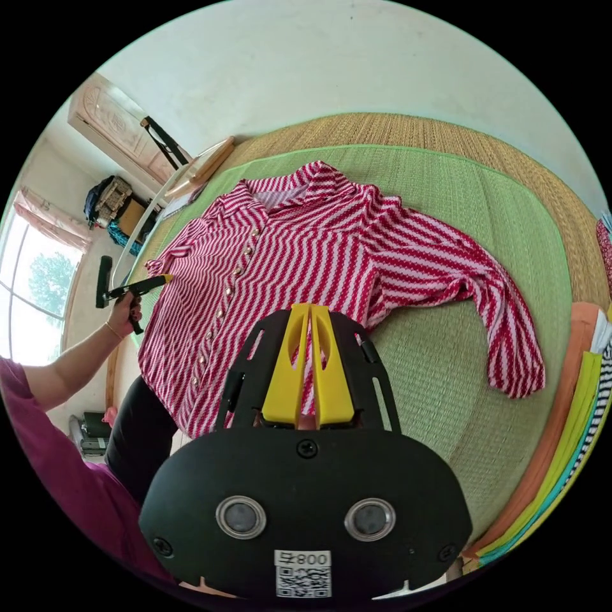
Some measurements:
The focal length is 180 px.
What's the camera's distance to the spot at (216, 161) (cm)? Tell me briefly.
The distance between the lens and the spot at (216, 161) is 56.8 centimetres.
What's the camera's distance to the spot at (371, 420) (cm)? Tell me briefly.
The distance between the lens and the spot at (371, 420) is 5.7 centimetres.
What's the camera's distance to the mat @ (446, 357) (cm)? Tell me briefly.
The distance between the lens and the mat @ (446, 357) is 16.9 centimetres.
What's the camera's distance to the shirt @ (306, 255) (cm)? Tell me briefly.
The distance between the lens and the shirt @ (306, 255) is 26.8 centimetres.
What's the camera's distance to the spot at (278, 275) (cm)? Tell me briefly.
The distance between the lens and the spot at (278, 275) is 27.8 centimetres.
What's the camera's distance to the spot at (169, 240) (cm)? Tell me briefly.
The distance between the lens and the spot at (169, 240) is 55.2 centimetres.
